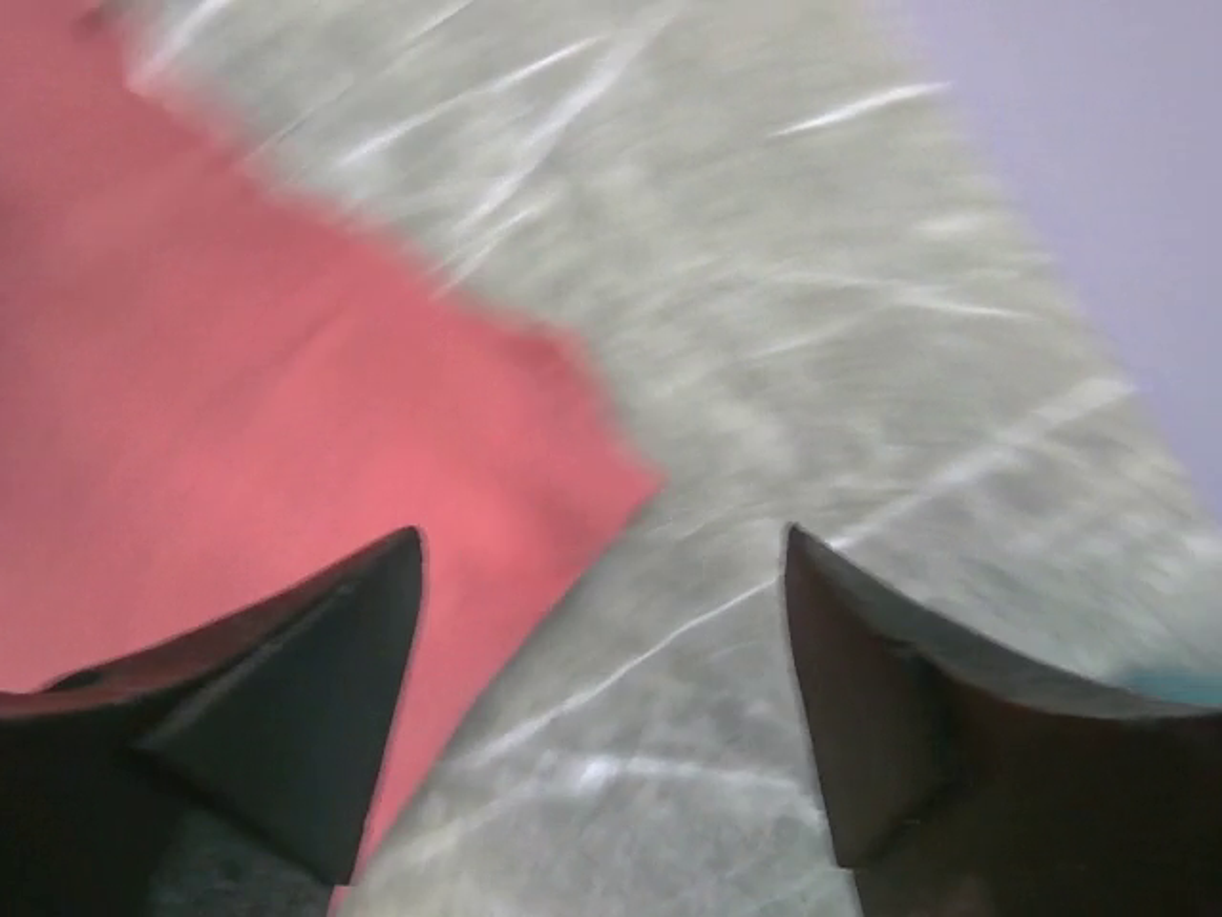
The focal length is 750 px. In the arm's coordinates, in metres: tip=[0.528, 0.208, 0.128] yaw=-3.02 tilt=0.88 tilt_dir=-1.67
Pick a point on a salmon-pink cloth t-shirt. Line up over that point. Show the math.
Salmon-pink cloth t-shirt: pixel (243, 392)
Going straight down, the gripper lands at: (534, 504)
Offset right in the image: about -0.090 m
Offset up in the image: about 0.036 m
Image right, in the arm's axes = (cos(yaw), sin(yaw)) = (cos(-3.02), sin(-3.02)) = (-0.993, -0.121)
Image up, in the arm's axes = (-sin(yaw), cos(yaw)) = (0.121, -0.993)
Move = offset right * image right + offset up * image up = -0.090 * (-0.993, -0.121) + 0.036 * (0.121, -0.993) = (0.094, -0.025) m
Target = tip + move = (0.528, 0.208) + (0.094, -0.025) = (0.622, 0.183) m
Distance to move = sqrt(0.094^2 + (-0.025)^2) = 0.097 m
Lined up to begin with (within 0.02 m)? 0.097 >= 0.02, so no
